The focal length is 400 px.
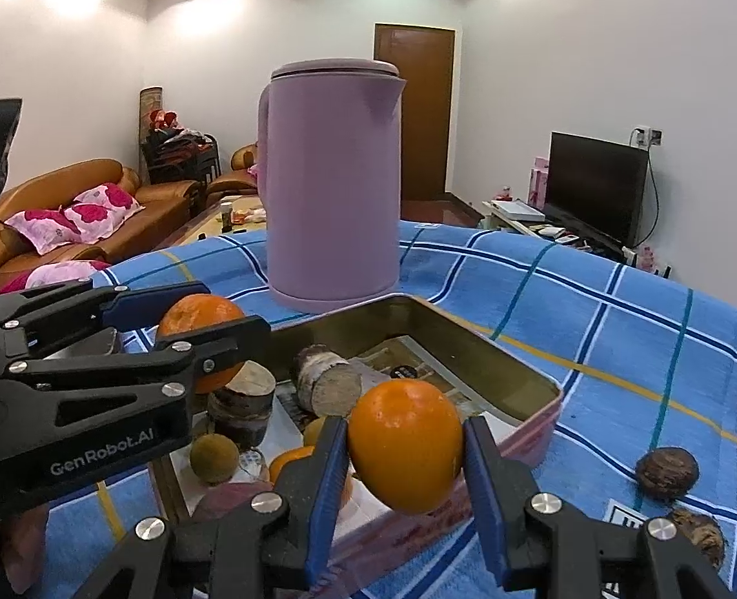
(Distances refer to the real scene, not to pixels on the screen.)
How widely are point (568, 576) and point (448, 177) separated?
4.564 metres

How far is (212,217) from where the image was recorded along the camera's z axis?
1.990 metres

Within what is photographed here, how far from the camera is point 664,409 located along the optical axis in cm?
22.0

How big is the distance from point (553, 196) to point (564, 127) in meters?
0.487

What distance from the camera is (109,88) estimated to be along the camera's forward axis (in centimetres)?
293.9

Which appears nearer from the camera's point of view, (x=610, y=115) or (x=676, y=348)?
(x=676, y=348)

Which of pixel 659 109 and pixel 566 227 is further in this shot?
pixel 566 227

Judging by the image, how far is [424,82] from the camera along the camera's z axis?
12.617 feet

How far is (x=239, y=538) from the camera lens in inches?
2.54

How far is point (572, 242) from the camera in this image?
1.702 metres

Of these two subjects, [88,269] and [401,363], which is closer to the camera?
[401,363]

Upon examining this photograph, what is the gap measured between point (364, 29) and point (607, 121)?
120.33 inches

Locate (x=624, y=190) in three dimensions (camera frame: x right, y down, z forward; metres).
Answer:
(1.101, -0.501, 1.423)

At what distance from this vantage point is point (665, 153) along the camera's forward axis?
49.62 inches

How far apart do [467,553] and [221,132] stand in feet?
14.804

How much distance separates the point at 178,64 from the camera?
3.478 meters

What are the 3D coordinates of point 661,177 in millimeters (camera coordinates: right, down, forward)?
(1244, -557, 1312)

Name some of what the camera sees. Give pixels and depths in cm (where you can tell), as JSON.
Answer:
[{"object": "purple fruit", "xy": [233, 497]}, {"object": "blue cloth", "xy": [721, 372], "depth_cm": 22.3}]
